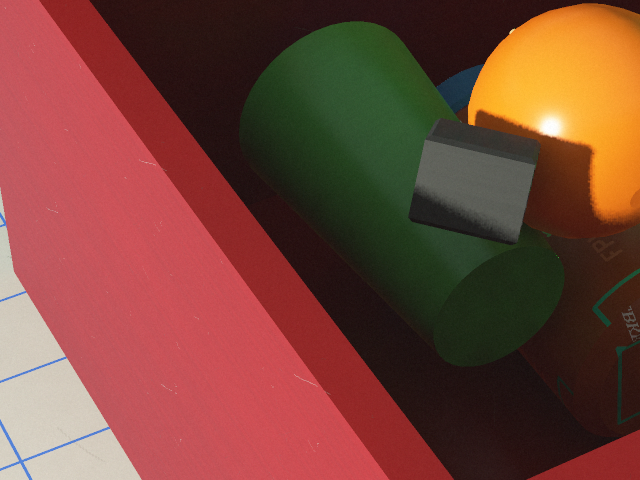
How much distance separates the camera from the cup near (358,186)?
About 62.7 cm
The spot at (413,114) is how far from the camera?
About 63.6 cm
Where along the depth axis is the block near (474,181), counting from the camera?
About 55.1 cm
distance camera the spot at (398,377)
About 69.1 cm
